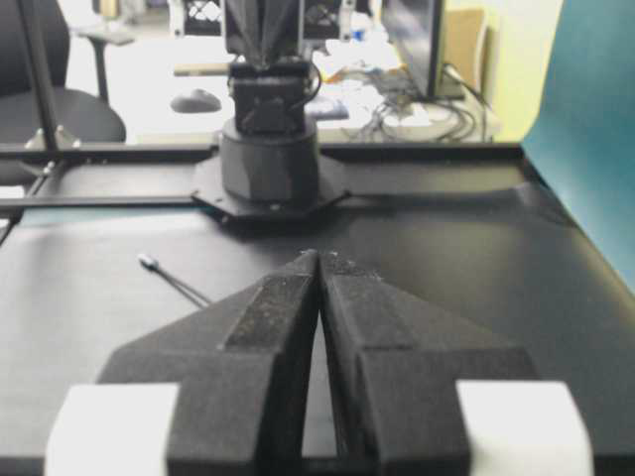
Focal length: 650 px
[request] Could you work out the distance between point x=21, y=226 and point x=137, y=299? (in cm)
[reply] Approximately 18.2cm.
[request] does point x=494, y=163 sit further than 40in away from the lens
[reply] no
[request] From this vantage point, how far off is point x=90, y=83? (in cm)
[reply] It's 189.5cm away.
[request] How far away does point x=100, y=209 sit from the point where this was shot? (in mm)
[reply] Estimated at 640mm.
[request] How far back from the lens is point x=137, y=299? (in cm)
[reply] About 50.9cm from the camera.
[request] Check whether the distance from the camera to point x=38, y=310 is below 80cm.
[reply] yes
